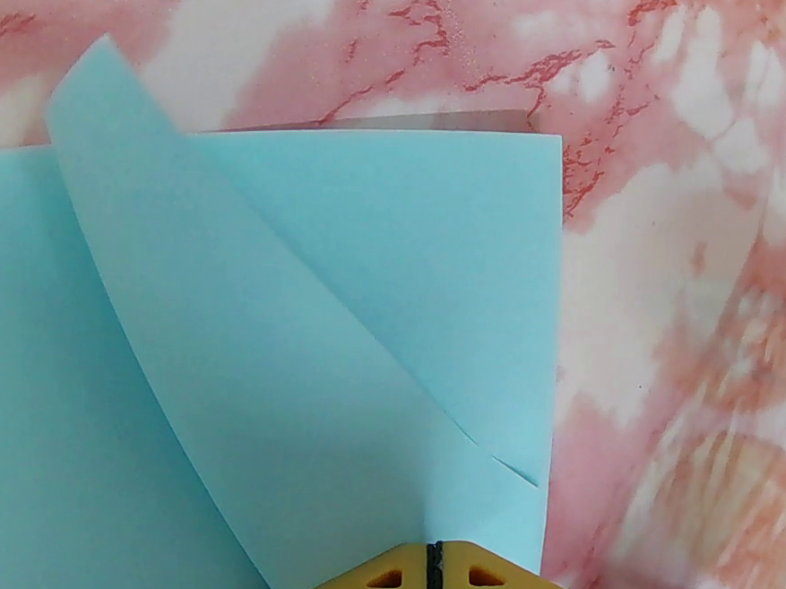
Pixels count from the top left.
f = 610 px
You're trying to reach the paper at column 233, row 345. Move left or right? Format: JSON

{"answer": "left"}

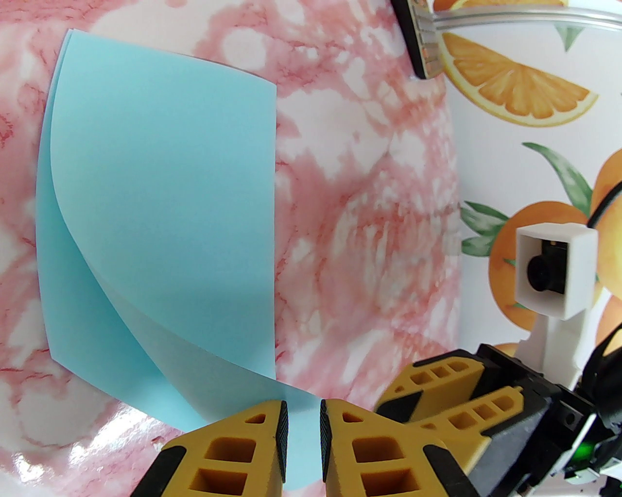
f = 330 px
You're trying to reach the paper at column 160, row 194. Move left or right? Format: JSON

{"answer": "left"}

